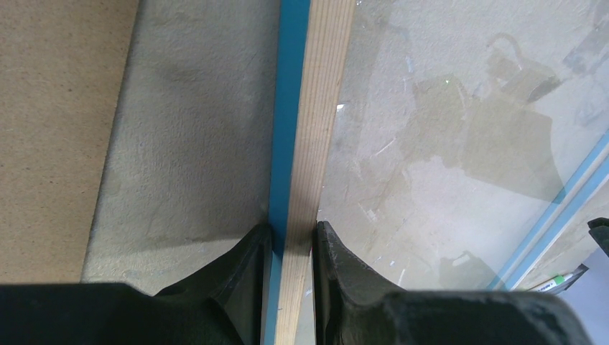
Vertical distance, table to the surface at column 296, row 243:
18 millimeters
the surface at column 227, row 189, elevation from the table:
0 millimeters
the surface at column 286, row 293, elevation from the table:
20 millimeters
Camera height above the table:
99 millimeters
